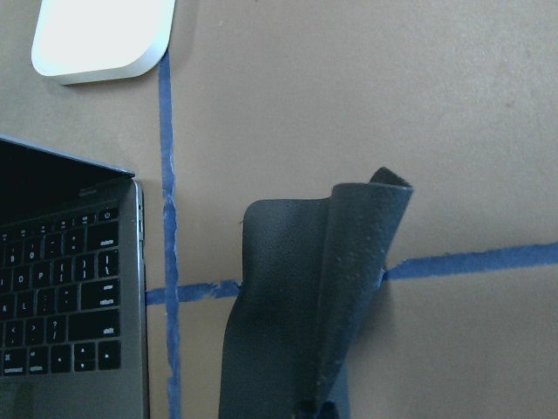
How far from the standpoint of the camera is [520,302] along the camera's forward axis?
0.185m

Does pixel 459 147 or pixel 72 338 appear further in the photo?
pixel 72 338

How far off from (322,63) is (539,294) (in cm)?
16.8

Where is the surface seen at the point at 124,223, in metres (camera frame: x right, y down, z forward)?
(-0.101, 0.010, 0.261)

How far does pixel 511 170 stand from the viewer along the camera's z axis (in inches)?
7.76

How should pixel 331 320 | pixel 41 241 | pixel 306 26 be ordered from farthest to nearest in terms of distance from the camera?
pixel 41 241
pixel 306 26
pixel 331 320

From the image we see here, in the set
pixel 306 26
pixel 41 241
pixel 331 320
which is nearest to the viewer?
pixel 331 320

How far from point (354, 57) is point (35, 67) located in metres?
0.246

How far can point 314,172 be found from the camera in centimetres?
23.2

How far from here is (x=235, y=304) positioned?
0.759 feet

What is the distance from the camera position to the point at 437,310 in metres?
0.196

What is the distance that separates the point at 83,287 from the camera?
26.3 cm

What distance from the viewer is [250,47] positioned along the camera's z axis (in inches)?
10.37

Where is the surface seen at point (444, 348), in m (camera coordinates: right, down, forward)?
(0.078, 0.067, 0.192)

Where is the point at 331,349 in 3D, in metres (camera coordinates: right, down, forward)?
(0.023, 0.063, 0.179)

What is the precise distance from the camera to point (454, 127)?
0.689 ft

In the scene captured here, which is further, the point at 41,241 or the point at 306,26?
the point at 41,241

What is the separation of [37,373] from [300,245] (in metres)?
0.197

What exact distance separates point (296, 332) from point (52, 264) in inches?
7.06

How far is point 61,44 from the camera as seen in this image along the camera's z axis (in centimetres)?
30.6

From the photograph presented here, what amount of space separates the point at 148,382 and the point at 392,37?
249 mm

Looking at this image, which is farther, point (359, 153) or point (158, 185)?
point (158, 185)

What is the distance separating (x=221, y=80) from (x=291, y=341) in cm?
16.9
